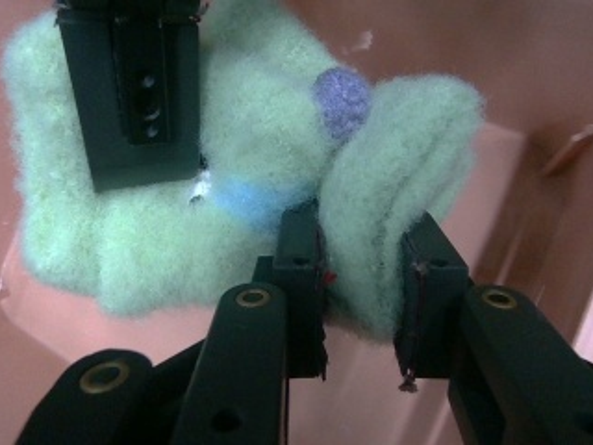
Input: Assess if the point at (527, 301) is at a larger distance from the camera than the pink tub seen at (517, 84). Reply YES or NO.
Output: NO
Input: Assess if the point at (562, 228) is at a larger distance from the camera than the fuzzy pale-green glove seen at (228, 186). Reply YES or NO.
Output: YES
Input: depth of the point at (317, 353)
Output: about 7.8 cm
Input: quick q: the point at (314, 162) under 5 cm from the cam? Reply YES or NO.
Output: NO
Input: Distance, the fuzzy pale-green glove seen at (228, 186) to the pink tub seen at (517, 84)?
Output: about 10.2 cm
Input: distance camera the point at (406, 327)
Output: about 7.9 cm
